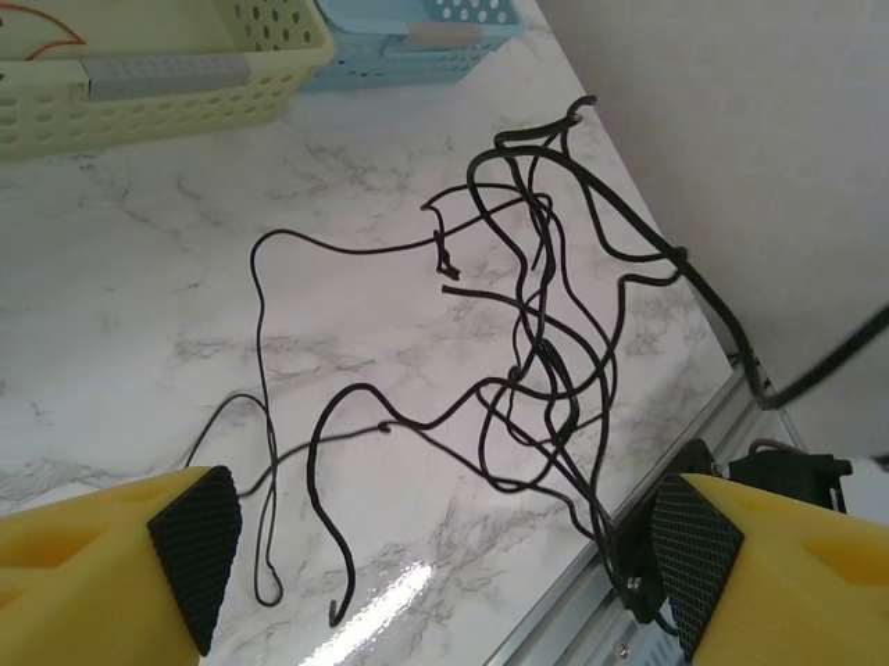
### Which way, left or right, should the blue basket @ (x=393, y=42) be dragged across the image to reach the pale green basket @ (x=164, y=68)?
Left.

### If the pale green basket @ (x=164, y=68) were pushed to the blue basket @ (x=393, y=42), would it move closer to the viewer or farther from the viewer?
Farther.

